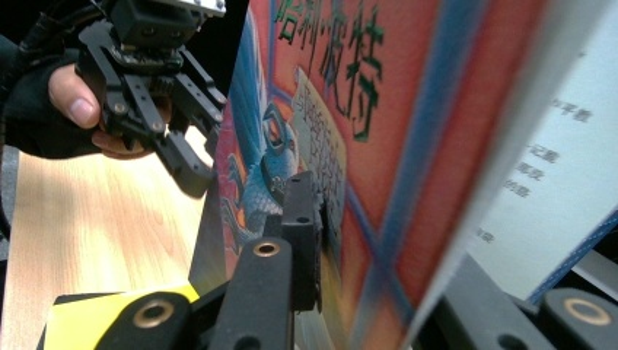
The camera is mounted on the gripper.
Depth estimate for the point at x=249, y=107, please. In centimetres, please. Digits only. 15.2
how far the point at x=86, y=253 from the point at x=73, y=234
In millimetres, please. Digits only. 30
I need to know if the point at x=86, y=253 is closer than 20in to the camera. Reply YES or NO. YES
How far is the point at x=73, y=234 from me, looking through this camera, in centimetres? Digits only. 30.8
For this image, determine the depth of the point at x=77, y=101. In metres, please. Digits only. 0.201
